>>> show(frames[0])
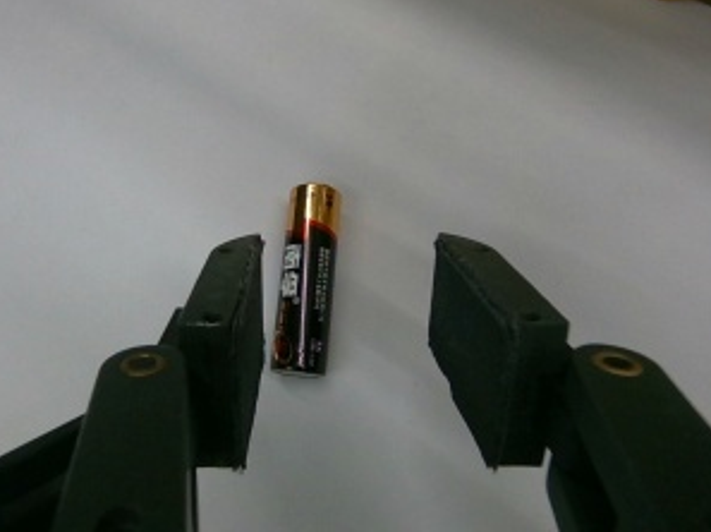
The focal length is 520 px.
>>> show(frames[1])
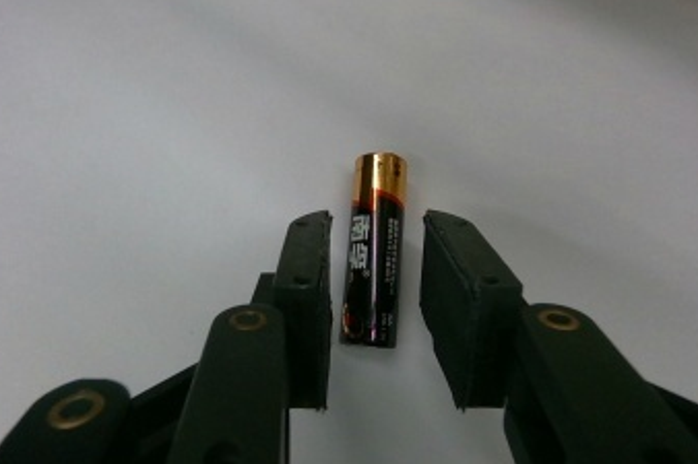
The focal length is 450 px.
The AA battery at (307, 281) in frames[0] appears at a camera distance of 131 mm.
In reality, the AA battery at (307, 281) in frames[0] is 13 mm wide.
